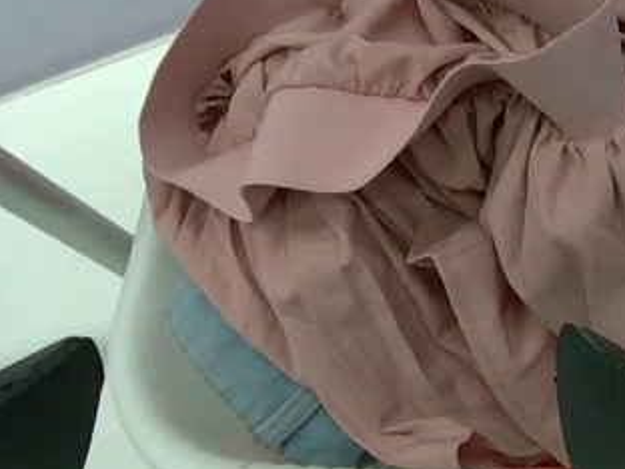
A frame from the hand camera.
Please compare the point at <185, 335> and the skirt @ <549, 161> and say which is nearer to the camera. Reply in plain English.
Between the point at <185, 335> and the skirt @ <549, 161>, the one that comes first in depth is the skirt @ <549, 161>.
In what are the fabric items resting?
A white basket or tub
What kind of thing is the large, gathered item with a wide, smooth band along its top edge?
A piece of clothing
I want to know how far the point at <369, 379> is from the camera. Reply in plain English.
The point at <369, 379> lies at roughly 32.4 cm from the camera.
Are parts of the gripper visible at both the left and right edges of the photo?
Yes, dark gripper parts are visible at both edges.
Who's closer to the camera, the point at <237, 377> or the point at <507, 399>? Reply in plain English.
Looking at the point at <237, 377> and the point at <507, 399>, what sits nearer the lens is the point at <507, 399>.
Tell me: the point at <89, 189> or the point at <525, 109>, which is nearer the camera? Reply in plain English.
Looking at the point at <89, 189> and the point at <525, 109>, what sits nearer the lens is the point at <525, 109>.
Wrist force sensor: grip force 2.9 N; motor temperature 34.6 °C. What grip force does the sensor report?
The sensor reports a grip force of 2.9 N.
